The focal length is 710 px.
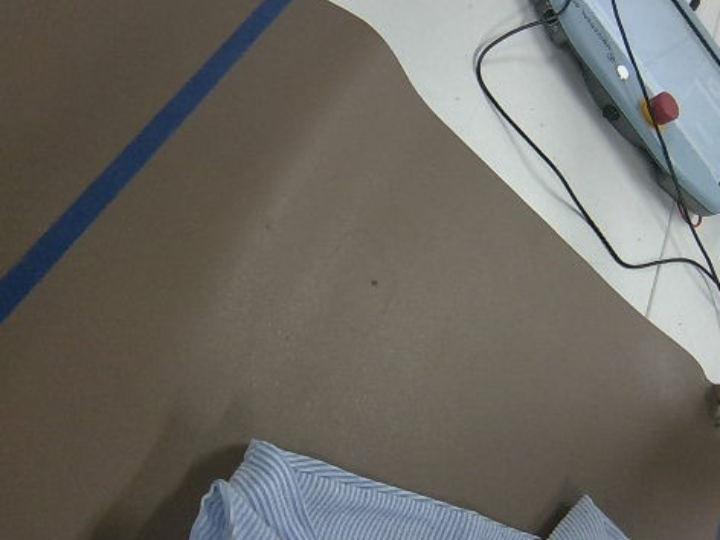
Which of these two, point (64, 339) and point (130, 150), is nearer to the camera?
point (64, 339)

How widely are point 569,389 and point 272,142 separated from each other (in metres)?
0.212

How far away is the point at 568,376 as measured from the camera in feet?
1.310

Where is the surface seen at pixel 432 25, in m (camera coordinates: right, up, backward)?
(0.060, 0.204, -0.594)

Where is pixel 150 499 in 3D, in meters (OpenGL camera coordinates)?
(-0.075, -0.083, -0.253)

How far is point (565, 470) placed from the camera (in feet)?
1.237

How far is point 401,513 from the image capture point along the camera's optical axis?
31.0 centimetres

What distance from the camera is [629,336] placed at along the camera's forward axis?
1.441 ft

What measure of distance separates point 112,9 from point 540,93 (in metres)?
0.442

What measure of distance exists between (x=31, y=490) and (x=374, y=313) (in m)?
0.164

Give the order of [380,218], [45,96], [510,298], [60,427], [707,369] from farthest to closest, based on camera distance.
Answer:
[707,369]
[510,298]
[380,218]
[45,96]
[60,427]

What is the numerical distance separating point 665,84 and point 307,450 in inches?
23.30

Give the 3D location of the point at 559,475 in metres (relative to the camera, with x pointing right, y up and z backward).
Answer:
(0.104, -0.107, -0.373)

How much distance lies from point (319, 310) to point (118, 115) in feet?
0.391

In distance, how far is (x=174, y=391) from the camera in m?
0.270

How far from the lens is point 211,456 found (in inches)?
10.67

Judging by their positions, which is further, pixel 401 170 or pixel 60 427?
pixel 401 170

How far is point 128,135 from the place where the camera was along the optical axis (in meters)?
0.292

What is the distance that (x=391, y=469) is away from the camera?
1.036ft

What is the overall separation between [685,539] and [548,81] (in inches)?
16.27

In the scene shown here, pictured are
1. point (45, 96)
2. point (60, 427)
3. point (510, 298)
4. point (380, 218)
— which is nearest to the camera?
point (60, 427)

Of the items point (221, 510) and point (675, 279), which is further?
point (675, 279)

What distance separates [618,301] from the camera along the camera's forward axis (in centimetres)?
44.4
